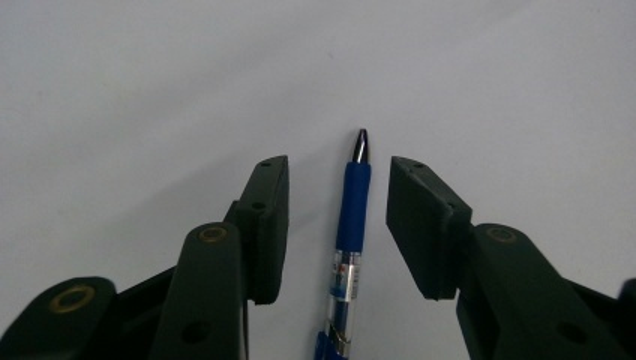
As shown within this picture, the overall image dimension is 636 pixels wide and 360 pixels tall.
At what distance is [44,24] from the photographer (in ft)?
0.489

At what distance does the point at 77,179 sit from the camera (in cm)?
14.4

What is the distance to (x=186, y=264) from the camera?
0.061 metres

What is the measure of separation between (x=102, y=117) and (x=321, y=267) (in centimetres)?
12.1

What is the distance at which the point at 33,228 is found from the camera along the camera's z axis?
14.2 cm

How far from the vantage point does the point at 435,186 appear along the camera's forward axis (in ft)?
0.282

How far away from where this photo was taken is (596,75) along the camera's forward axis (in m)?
0.165

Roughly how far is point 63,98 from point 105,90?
0.061ft

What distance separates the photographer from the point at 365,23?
6.27 inches

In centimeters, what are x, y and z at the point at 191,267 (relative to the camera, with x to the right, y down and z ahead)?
(-2.4, 1.6, 6.1)

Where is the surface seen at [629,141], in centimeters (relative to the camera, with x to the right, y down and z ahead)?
(15.7, -2.0, 16.3)

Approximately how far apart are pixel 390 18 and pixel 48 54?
0.161 metres

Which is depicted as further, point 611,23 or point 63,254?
point 611,23

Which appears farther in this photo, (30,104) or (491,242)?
(30,104)

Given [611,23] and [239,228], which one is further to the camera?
[611,23]

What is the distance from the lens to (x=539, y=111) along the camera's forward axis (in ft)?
0.530

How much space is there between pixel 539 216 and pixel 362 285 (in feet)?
0.305
